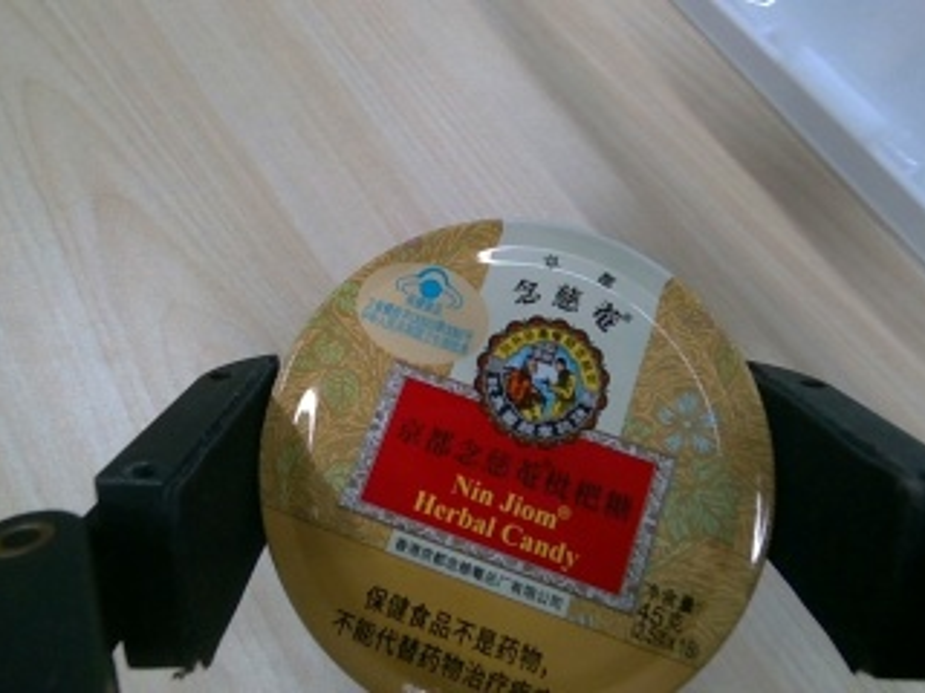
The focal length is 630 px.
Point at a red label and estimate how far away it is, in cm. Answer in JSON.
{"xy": [547, 503], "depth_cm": 7.1}
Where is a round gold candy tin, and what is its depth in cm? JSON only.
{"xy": [515, 469], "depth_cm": 7.2}
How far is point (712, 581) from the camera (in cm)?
6.9
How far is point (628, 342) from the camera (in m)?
0.075
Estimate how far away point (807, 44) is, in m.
0.109
